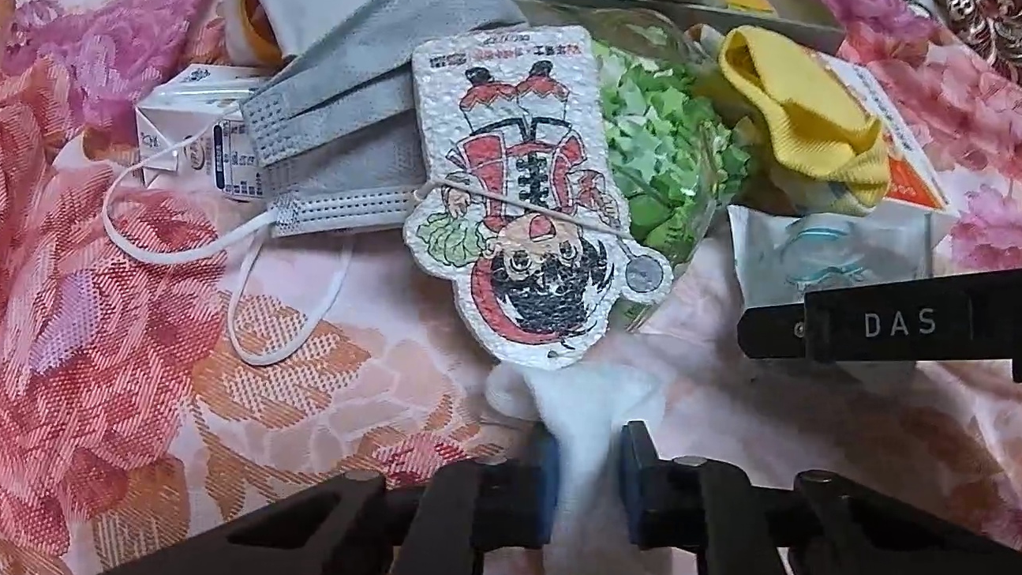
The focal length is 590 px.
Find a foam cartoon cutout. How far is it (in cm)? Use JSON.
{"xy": [525, 194], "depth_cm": 16.0}
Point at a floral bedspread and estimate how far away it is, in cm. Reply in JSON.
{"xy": [110, 344], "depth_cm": 13.8}
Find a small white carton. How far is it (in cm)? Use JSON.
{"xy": [189, 123], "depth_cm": 17.7}
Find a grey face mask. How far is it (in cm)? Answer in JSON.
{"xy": [347, 123], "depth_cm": 14.8}
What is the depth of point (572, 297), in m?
0.168
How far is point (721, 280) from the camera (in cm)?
24.5
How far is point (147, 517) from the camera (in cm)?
11.9
